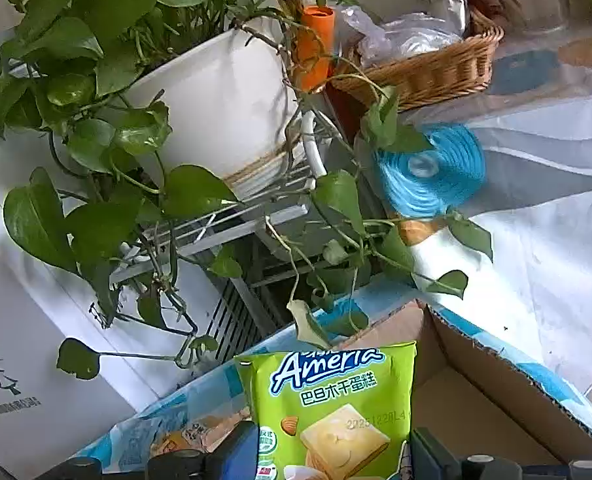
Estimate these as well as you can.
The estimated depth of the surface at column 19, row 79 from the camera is 33.7 centimetres.
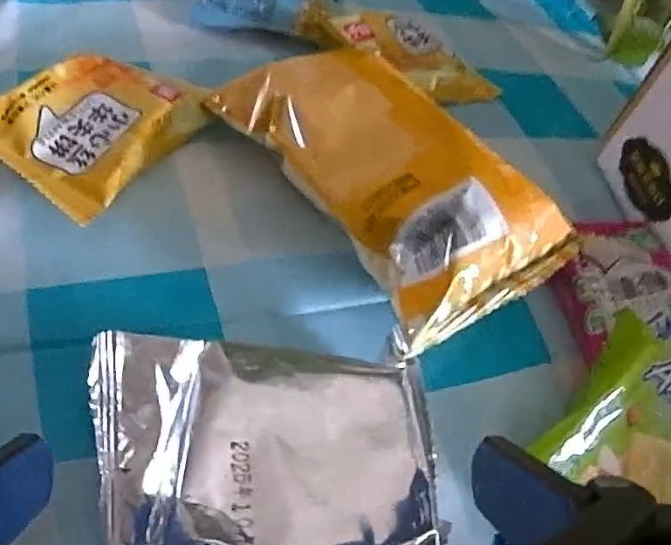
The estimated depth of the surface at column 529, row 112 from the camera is 32.0 centimetres.
